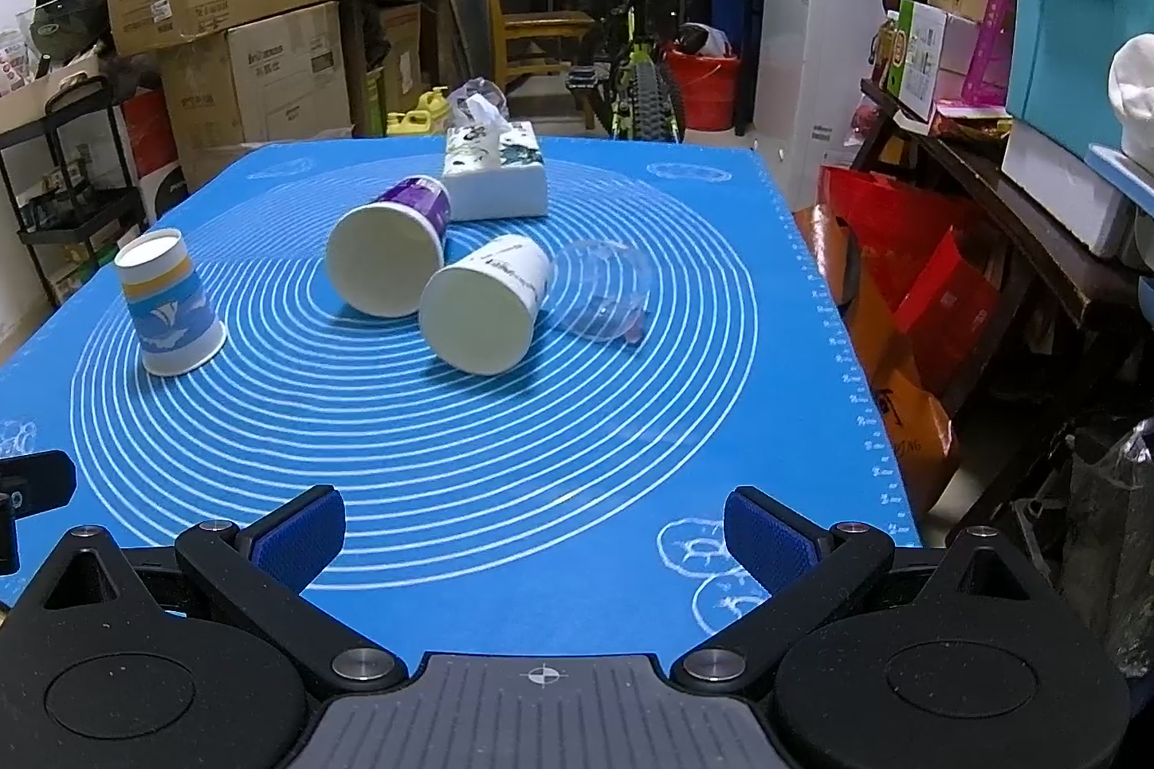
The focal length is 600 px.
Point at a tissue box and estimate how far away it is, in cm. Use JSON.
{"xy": [494, 177], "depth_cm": 49.3}
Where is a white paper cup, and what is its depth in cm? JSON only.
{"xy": [480, 307], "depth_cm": 33.0}
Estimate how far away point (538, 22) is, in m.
1.94
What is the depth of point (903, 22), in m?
0.88
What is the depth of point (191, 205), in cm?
60.6
